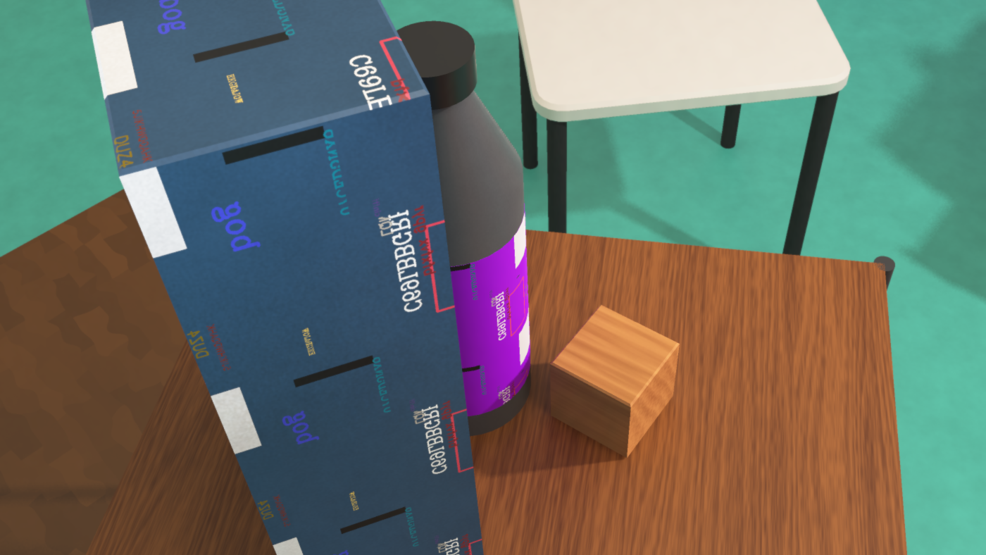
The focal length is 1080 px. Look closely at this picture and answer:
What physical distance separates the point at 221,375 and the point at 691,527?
0.25m

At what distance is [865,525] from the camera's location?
424 millimetres

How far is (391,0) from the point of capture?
2447 millimetres

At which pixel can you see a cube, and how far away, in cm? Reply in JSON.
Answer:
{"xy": [613, 379], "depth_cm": 43.0}

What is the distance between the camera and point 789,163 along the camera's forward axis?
202.5cm

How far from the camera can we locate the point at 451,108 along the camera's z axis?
1.149ft

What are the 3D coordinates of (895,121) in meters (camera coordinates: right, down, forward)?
(0.778, -0.301, 2.088)

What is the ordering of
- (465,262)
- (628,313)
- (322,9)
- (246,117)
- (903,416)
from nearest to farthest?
(246,117) < (322,9) < (465,262) < (628,313) < (903,416)

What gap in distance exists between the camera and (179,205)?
19.2 cm

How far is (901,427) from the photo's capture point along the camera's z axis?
64.04 inches

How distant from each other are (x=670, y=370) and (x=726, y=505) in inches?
2.30

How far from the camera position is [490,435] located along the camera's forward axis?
46.1 cm

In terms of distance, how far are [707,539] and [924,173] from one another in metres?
1.74

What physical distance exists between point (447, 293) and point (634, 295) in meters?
0.28

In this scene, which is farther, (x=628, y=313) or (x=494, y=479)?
(x=628, y=313)

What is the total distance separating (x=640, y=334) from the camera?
1.458ft

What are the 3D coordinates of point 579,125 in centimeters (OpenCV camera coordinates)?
(17.1, -29.9, 212.6)

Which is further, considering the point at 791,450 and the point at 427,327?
the point at 791,450
